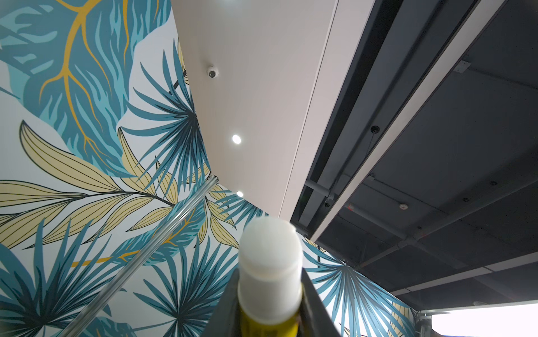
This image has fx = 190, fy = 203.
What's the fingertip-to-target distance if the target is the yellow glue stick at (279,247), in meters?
Approximately 0.041 meters.
